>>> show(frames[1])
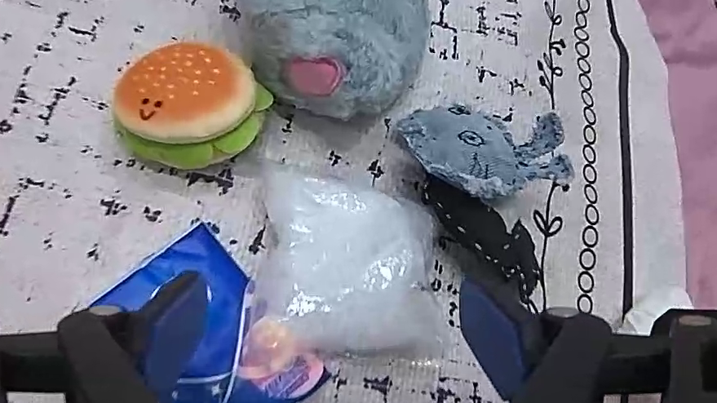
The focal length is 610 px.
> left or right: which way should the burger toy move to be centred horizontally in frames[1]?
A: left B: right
B
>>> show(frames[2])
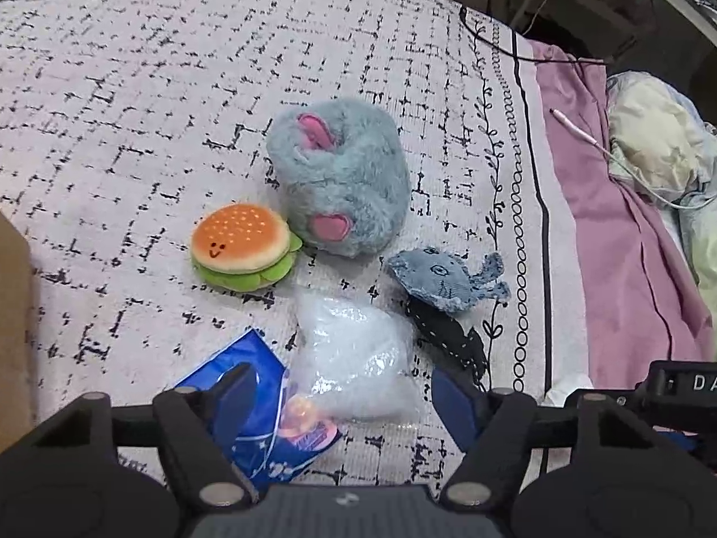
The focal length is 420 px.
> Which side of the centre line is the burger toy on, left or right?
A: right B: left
B
